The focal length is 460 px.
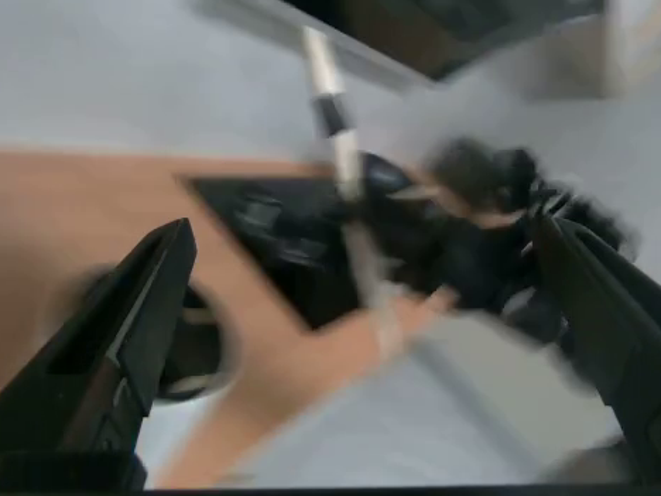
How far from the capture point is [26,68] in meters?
0.65

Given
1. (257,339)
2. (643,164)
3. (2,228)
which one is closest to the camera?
(2,228)

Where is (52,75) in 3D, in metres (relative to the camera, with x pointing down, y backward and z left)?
(-0.257, -0.678, 0.414)

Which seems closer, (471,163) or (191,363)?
(191,363)

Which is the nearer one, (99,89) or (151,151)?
(99,89)

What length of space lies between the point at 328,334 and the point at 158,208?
37.0 centimetres

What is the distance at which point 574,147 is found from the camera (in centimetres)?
191.5

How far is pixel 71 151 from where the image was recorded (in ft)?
2.45

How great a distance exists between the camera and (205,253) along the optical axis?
2.529 feet

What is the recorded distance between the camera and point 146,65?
775mm

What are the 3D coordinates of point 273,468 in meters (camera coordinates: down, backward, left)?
(0.716, -1.466, 0.184)

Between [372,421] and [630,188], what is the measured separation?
140.3cm

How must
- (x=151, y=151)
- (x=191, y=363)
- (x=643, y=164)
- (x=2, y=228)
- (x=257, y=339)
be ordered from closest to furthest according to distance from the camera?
(x=191, y=363), (x=2, y=228), (x=257, y=339), (x=151, y=151), (x=643, y=164)

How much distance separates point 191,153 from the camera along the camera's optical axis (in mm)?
983

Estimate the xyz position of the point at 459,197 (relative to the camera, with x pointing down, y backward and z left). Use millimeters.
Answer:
(-208, -1869, -533)

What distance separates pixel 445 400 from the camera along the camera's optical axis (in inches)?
78.13

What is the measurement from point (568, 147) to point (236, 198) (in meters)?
1.59

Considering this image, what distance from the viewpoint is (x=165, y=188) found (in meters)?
0.84

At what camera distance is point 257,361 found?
2.214ft

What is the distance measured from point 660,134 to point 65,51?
199.8cm

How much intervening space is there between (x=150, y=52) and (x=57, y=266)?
15.67 inches

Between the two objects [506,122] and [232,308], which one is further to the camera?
[506,122]

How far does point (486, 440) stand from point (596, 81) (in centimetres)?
154.8
